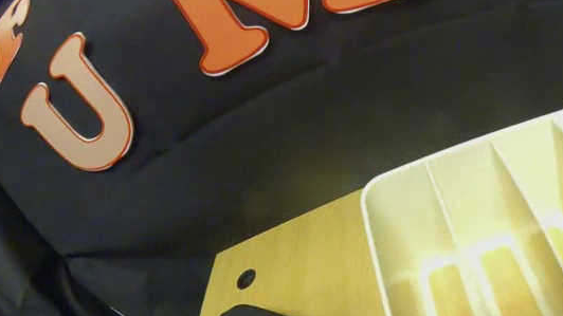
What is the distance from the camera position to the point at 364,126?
23.04 inches

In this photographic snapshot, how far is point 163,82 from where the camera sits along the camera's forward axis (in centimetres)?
55.6

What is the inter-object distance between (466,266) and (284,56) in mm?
442

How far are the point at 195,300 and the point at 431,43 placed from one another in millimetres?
971

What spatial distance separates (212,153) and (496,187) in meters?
0.49

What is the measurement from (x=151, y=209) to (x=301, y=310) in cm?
44.3

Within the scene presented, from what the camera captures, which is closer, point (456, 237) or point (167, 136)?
point (456, 237)

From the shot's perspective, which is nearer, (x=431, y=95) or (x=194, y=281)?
(x=431, y=95)

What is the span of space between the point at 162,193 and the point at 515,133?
2.214 feet

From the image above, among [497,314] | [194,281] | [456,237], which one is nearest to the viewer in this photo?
[497,314]

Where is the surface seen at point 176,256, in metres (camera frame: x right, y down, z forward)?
(-0.303, 0.274, 0.872)

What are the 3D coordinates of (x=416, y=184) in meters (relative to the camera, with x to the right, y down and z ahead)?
(0.155, 0.033, 0.372)

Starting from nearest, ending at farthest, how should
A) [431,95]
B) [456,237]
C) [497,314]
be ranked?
[497,314] < [456,237] < [431,95]

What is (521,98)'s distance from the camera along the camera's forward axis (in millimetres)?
494

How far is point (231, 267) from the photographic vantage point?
30.62 inches

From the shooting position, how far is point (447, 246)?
1.329ft

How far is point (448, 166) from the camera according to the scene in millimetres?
350

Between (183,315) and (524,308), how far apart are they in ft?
3.27

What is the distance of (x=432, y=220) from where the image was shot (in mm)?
390

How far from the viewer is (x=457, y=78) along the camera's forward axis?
494mm

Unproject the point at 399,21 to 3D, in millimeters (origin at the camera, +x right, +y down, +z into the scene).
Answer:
(147, -235, 448)

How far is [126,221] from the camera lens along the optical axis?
2.607 ft

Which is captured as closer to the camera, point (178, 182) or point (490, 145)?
point (490, 145)
